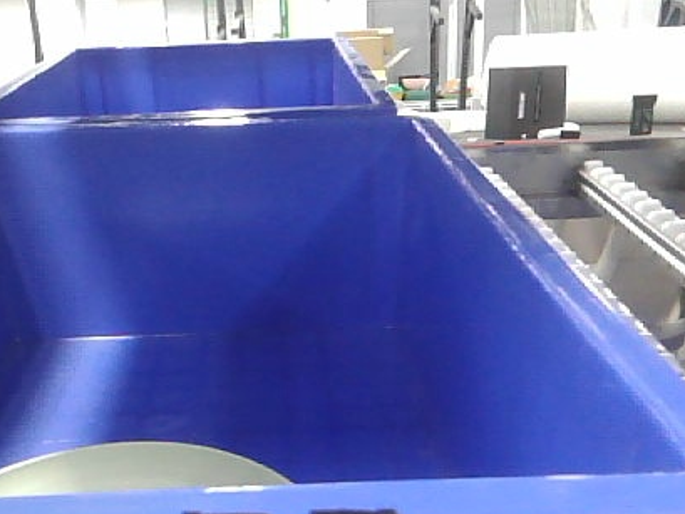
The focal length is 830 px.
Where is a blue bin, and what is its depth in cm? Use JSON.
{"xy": [280, 77], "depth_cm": 107.4}
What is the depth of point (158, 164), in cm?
60.2
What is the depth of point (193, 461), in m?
0.446
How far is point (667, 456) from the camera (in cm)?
22.7
